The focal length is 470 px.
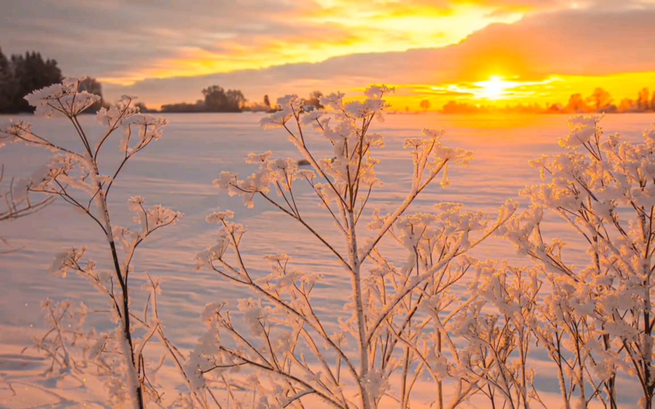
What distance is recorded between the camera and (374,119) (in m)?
2.27

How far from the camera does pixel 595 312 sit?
284 cm

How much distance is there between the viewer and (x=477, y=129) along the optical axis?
57.7 m

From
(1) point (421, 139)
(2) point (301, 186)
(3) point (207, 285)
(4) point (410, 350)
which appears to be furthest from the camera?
(2) point (301, 186)

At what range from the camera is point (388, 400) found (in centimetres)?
587

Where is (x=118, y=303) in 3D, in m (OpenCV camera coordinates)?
(-1.29, 0.61, 2.89)

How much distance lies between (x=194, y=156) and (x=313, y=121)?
33188mm

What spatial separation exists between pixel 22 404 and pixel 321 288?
17.8 ft

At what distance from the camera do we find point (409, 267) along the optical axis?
2.90 m

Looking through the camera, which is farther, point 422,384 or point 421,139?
point 422,384

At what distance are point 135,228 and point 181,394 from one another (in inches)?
485

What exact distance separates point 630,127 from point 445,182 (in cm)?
4545

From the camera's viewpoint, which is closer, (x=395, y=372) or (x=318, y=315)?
(x=395, y=372)

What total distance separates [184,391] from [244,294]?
11.7 feet

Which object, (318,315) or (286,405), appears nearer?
(286,405)

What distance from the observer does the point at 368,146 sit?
2.41m

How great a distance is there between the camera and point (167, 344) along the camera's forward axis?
3.21 metres

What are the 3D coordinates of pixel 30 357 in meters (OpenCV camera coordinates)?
(-4.46, 2.30, 7.05)

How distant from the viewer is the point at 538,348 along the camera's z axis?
23.3ft

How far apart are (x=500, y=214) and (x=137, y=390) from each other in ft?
7.54

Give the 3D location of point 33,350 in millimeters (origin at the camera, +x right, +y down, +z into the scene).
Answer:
(-4588, 2272, 7324)

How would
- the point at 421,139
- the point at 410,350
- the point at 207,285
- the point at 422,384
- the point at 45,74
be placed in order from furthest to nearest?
the point at 45,74
the point at 207,285
the point at 422,384
the point at 410,350
the point at 421,139

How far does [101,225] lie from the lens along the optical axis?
262 cm
